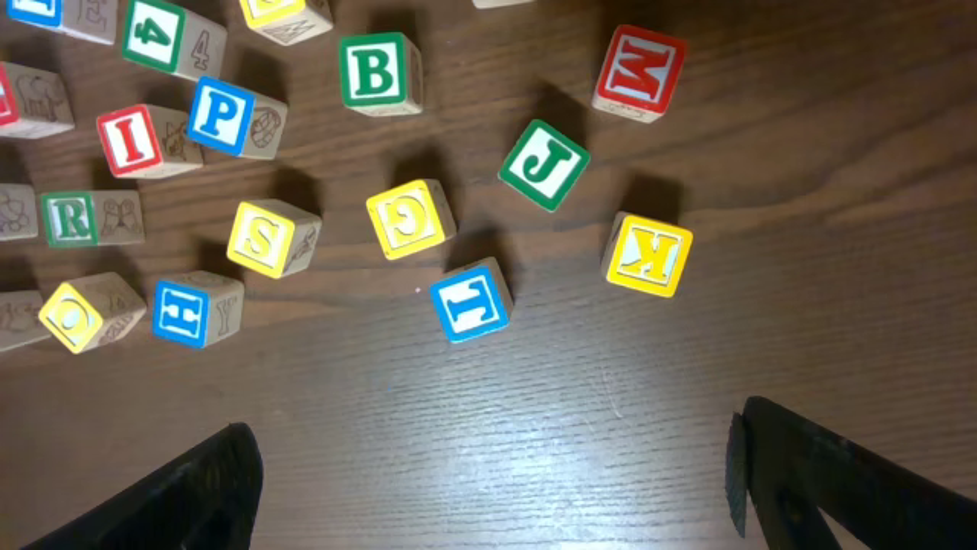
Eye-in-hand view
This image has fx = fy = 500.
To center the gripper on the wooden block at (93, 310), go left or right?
Left
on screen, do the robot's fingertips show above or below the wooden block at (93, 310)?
Below
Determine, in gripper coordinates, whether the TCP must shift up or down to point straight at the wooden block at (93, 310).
Down
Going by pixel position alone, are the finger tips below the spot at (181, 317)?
Yes
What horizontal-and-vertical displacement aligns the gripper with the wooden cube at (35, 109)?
Left by 23.4 cm, then up by 4.3 cm
